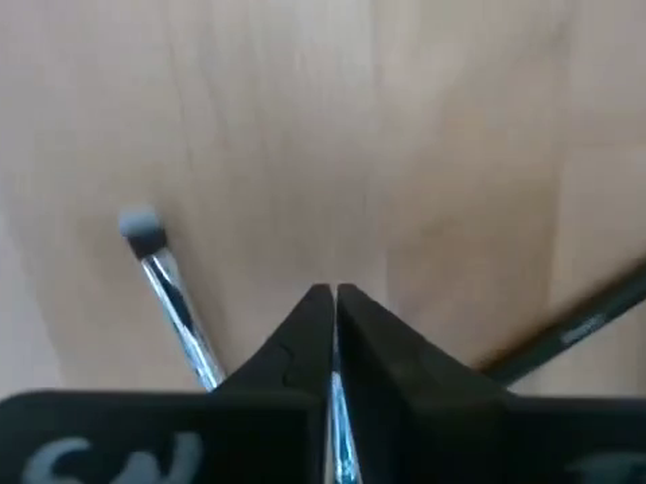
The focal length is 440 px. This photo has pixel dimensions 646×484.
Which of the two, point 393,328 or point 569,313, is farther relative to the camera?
point 569,313

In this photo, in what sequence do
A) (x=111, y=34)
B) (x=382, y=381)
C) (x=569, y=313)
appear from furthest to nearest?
(x=569, y=313)
(x=111, y=34)
(x=382, y=381)

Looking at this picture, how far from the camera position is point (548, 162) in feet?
0.41

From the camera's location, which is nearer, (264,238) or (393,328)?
(393,328)

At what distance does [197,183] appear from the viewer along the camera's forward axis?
113 millimetres

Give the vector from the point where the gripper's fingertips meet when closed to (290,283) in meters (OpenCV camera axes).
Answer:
(-0.012, -0.006, 0.015)

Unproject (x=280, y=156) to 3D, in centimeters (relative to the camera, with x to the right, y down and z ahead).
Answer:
(-1.1, -2.2, 11.4)

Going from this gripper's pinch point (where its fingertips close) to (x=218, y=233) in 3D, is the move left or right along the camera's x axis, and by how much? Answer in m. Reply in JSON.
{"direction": "left", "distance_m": 0.031}

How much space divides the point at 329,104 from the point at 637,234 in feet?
0.33

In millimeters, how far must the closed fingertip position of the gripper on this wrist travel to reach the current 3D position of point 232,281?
31

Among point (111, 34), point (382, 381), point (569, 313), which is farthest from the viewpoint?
point (569, 313)

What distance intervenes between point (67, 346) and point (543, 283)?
0.464ft

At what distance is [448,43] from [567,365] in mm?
107

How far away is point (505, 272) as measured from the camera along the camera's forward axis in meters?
0.13

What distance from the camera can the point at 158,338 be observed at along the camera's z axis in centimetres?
12.4

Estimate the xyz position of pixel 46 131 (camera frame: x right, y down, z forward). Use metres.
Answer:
(-0.069, -0.028, 0.104)

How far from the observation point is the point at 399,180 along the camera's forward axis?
120 millimetres

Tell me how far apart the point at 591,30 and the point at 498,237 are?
0.187ft

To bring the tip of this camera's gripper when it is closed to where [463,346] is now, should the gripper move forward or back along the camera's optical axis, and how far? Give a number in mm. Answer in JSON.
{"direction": "forward", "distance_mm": 29}

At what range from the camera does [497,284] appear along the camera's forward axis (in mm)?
134

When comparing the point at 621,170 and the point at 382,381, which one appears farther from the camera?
the point at 621,170

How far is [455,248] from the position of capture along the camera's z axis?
12.8cm

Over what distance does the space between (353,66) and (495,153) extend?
0.05 meters

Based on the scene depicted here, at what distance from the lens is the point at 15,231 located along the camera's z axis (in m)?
0.11

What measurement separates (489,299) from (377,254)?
0.04 metres

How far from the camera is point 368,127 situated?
0.378 feet

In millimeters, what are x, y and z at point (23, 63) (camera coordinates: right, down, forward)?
(-72, -43, 99)
